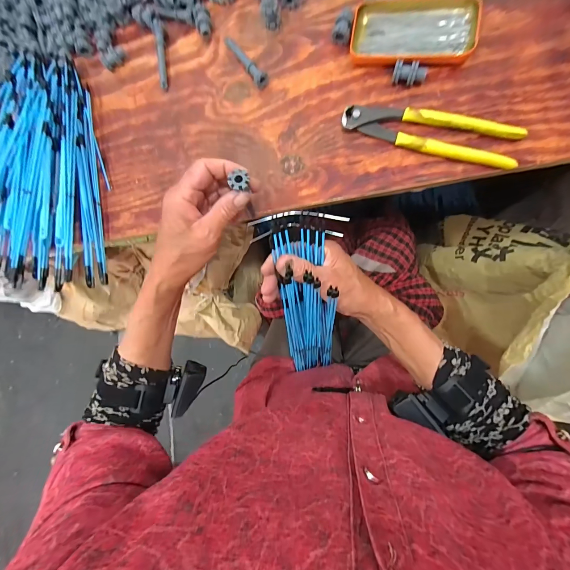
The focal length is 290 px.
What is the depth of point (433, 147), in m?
0.337
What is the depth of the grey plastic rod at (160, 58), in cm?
43.1
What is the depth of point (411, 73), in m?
0.345
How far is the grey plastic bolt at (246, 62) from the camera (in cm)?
40.2
